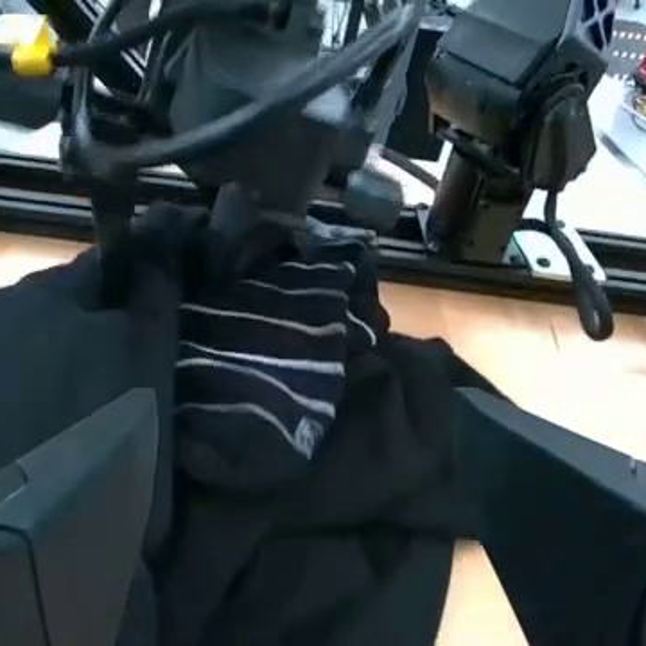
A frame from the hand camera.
Q1. How close are the fingertips to the black garment at <212, 447>, distance-wise?
(A) 0.057 m
(B) 0.210 m
(C) 0.110 m
A1. (C)

